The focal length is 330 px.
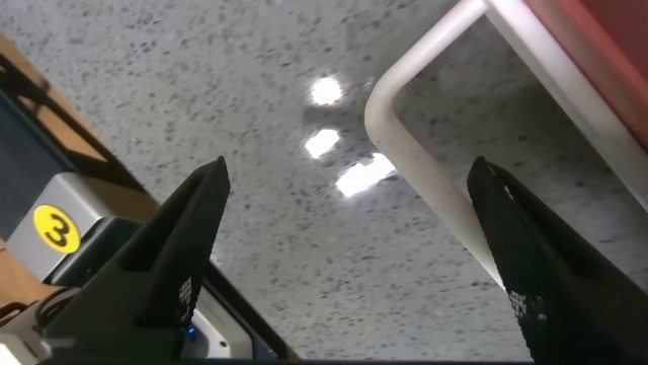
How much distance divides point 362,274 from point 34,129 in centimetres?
29.2

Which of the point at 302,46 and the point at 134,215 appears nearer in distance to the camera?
the point at 302,46

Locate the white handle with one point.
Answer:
[430, 188]

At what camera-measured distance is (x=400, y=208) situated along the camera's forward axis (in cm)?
16.3

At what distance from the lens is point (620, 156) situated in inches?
4.84

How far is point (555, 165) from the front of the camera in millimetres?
133

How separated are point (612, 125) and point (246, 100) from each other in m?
0.154

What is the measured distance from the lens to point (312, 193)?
0.176 metres

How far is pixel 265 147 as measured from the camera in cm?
17.4

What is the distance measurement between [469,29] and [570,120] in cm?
5.2

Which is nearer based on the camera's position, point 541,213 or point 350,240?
point 541,213

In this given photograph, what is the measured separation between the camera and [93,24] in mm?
177

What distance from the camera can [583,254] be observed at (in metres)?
0.082

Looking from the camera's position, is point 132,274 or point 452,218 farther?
point 452,218

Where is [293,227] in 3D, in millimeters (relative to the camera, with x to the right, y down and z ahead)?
(-16, 24, 190)

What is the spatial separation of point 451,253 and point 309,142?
0.090 meters

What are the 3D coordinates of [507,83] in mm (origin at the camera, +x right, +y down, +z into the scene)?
(73, -40, 127)

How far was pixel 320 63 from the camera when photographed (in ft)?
0.482
